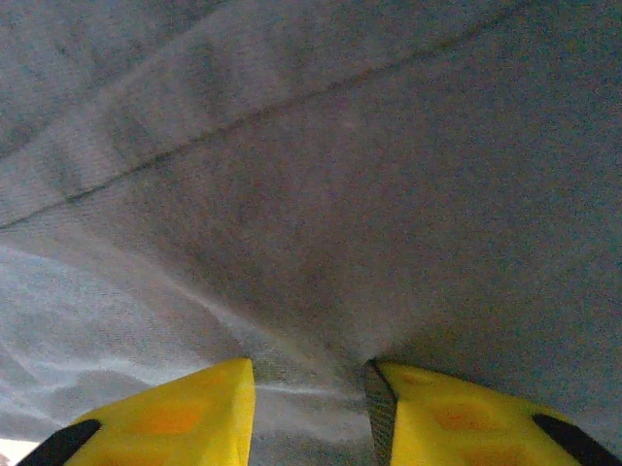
Given the spot at pixel [408, 309] and the spot at pixel [283, 418], return the one closer to the camera. Tell me briefly. The spot at pixel [408, 309] is the nearer one.
Would you say the spot at pixel [516, 347] sits under 4 centimetres away from the camera? (yes/no) no
is the spot at pixel [60, 252] closer than 20 centimetres to the camera
(yes/no) yes
depth from camera for the spot at pixel [241, 338]
Tell me briefly. 9 centimetres or so.
